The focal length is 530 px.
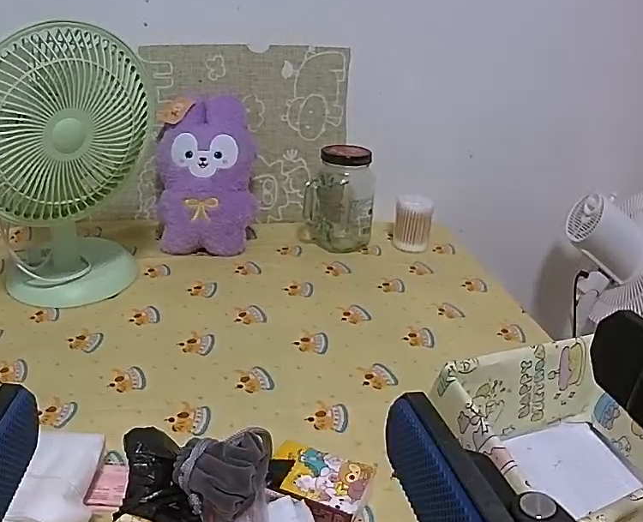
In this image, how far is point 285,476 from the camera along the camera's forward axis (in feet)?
1.124

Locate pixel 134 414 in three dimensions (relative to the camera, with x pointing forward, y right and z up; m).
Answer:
(0.412, -0.153, -0.131)

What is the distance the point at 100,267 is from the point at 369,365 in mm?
346

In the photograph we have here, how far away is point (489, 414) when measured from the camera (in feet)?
1.238

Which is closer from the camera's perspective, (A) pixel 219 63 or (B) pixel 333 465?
(B) pixel 333 465

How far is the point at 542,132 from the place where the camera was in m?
0.878

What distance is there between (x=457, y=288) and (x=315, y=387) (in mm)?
280

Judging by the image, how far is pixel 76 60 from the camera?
43.6 cm

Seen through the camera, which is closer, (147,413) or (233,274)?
(147,413)

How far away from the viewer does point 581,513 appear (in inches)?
13.09

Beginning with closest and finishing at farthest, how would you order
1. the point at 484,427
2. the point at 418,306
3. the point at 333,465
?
1. the point at 484,427
2. the point at 333,465
3. the point at 418,306

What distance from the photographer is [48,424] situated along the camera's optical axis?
0.382 meters

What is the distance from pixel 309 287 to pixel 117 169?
0.875 ft

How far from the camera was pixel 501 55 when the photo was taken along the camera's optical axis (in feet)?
2.638

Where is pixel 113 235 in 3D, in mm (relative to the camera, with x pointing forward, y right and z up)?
(730, -302, 37)

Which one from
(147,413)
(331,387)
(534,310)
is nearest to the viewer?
(147,413)

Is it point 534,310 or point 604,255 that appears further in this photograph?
point 534,310

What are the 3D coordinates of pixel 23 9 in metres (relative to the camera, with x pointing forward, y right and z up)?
(0.600, -0.406, 0.364)

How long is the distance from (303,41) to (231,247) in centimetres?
31.9

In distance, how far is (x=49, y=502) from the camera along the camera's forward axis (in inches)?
10.81

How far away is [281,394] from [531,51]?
0.717 meters

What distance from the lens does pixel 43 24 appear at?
399mm

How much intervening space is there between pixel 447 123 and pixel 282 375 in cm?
53.6
